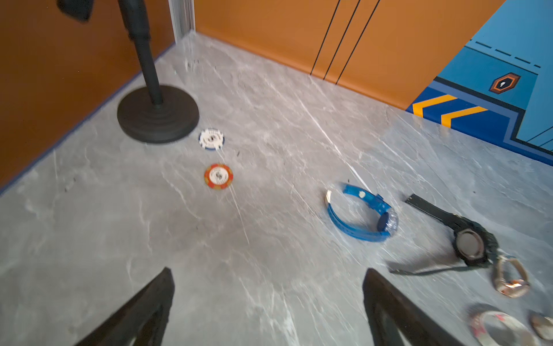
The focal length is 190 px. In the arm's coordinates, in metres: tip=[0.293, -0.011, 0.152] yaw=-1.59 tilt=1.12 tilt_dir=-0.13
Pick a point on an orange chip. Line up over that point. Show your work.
Orange chip: at (219, 176)
Going straight down, the gripper lands at: (239, 302)
Error right in the image: about -0.044 m
Error up in the image: about 0.141 m
Image right, in the arm's axes = (cos(yaw), sin(yaw)) = (cos(-1.59), sin(-1.59)) = (-0.019, -1.000)
Image up, in the arm's axes = (-sin(yaw), cos(yaw)) = (1.000, -0.019)
Move = error right * image right + error up * image up = -0.044 * (-0.019, -1.000) + 0.141 * (1.000, -0.019) = (0.142, 0.041) m
New position = tip + move = (0.293, -0.011) + (0.142, 0.041) = (0.435, 0.030) m
Length of the move = sqrt(0.142^2 + 0.041^2) = 0.148 m
Already lined up (within 0.02 m)? 0.148 >= 0.02, so no
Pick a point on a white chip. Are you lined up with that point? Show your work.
White chip: at (211, 138)
Going straight down, the gripper lands at: (239, 302)
Error right in the image: about -0.065 m
Error up in the image: about 0.206 m
Image right, in the arm's axes = (cos(yaw), sin(yaw)) = (cos(-1.59), sin(-1.59)) = (-0.019, -1.000)
Image up, in the arm's axes = (-sin(yaw), cos(yaw)) = (1.000, -0.019)
Move = error right * image right + error up * image up = -0.065 * (-0.019, -1.000) + 0.206 * (1.000, -0.019) = (0.207, 0.061) m
New position = tip + move = (0.293, -0.011) + (0.207, 0.061) = (0.500, 0.050) m
Length of the move = sqrt(0.207^2 + 0.061^2) = 0.216 m
Lined up (within 0.02 m)? 0.216 >= 0.02, so no
